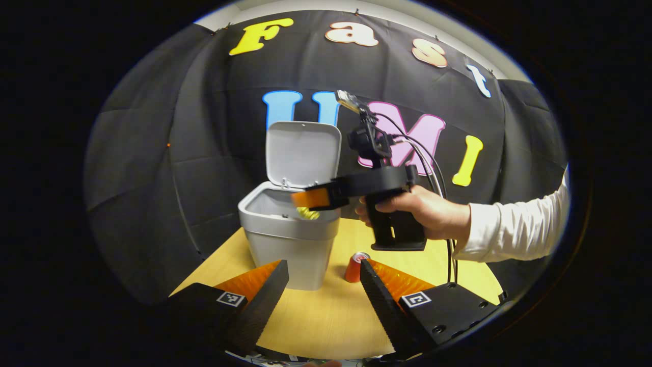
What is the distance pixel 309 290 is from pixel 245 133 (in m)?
0.705

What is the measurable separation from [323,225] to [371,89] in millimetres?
579

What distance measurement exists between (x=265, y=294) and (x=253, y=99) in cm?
71.4

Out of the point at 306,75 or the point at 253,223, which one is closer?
the point at 253,223

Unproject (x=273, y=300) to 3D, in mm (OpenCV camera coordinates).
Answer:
(-42, 100, 94)

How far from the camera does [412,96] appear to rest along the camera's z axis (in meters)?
0.497

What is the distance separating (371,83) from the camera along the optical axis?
0.488 m

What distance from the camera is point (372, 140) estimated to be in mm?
180

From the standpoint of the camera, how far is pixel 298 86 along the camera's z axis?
1.657 ft

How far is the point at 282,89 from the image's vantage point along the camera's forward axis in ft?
1.676

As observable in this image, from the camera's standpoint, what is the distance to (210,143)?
60.4cm

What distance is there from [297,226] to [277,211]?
0.247 metres

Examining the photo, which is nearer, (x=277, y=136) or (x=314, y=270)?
(x=314, y=270)

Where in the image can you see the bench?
[316, 321]

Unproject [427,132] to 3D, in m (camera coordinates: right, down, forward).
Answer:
(0.427, -0.269, 0.560)

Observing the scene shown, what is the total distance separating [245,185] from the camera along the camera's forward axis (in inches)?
28.92

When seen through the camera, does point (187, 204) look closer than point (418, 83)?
No

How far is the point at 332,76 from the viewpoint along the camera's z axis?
483 mm
